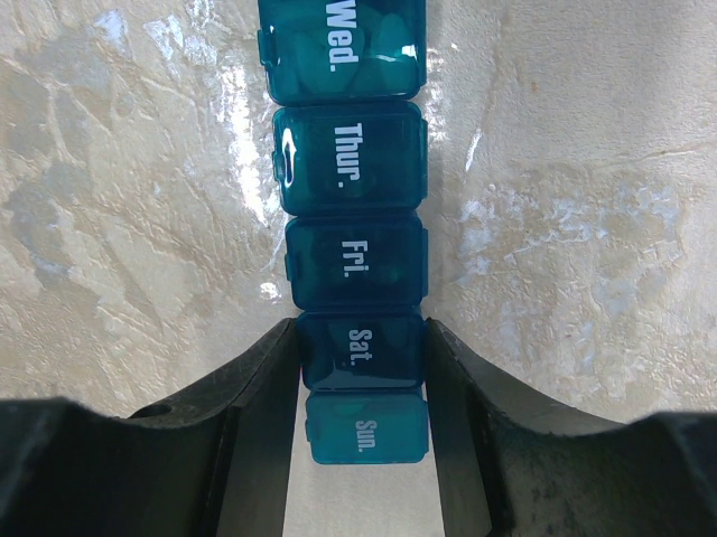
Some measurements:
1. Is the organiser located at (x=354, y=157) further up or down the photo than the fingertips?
up
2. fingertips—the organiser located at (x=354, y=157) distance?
5.9 cm
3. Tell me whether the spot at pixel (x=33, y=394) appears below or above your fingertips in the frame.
below
